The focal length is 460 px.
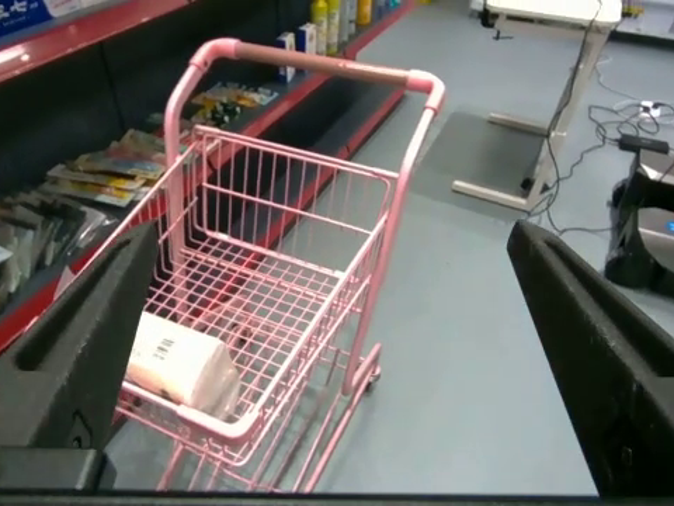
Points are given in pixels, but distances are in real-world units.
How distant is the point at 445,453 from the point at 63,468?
4.039 ft

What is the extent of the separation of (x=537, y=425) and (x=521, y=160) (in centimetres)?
121.7

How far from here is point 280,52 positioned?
2.446ft

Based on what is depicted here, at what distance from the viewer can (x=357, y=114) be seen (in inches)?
80.24

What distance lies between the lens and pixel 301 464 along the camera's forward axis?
1.138 m

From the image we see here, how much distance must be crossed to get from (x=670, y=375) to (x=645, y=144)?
256.3 cm

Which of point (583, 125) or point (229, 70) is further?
point (583, 125)

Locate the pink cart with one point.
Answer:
[315,61]

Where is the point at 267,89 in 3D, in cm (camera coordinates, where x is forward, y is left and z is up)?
(147.3, 23.2, 52.4)

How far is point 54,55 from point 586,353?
86.9cm

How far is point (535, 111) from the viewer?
2409 mm

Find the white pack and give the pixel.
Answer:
(181, 368)

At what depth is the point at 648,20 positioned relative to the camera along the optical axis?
116.91 inches

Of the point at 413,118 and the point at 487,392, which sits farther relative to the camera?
the point at 413,118

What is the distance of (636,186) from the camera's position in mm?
1736

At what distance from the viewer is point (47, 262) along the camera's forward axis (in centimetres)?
86.2

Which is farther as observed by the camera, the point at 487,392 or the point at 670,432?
the point at 487,392

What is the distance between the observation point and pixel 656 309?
1.512 meters

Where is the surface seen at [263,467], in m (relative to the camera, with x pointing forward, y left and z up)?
(1.095, 0.183, -0.518)
